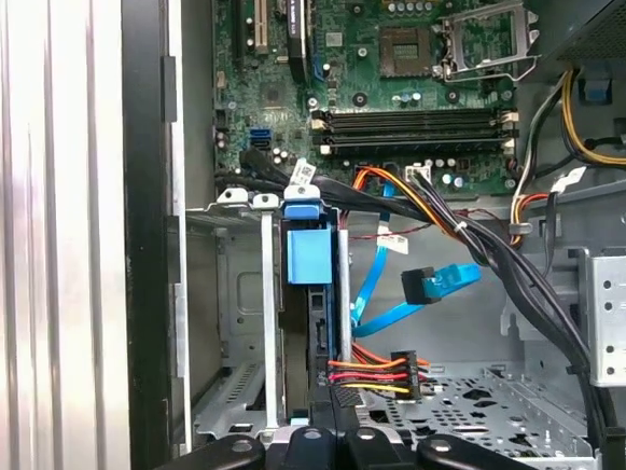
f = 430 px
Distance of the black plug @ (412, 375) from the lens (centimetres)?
Estimated at 21.4 cm.

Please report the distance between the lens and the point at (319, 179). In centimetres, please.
Its depth is about 28.2 cm.

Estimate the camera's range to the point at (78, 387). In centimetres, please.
Depth: 36.8 cm.

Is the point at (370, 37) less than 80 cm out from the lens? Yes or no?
Yes

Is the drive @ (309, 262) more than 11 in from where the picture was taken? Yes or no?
No

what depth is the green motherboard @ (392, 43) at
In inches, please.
The green motherboard @ (392, 43) sits about 13.8 in away.

